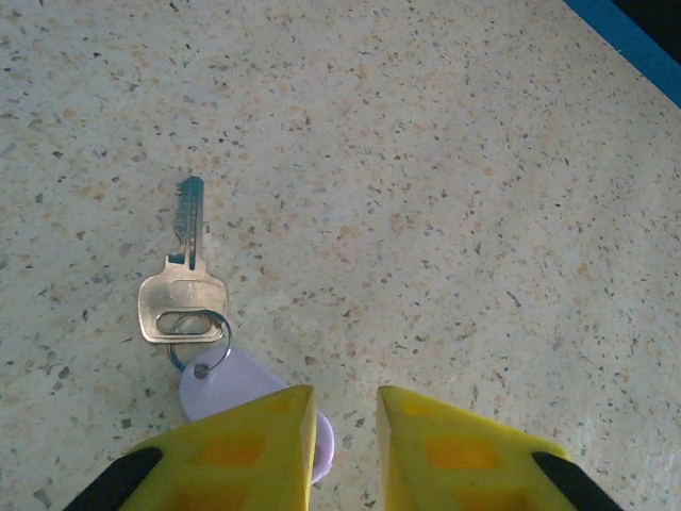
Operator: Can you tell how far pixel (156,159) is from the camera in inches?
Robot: ~5 inches
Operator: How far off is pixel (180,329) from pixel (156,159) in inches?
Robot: ~2 inches
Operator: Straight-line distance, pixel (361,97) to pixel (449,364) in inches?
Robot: ~4 inches
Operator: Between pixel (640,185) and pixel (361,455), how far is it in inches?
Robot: ~8 inches
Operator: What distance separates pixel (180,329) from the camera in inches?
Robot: ~5 inches
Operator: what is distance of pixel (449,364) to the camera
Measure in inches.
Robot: ~6 inches
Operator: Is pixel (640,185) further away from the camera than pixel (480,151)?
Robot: yes
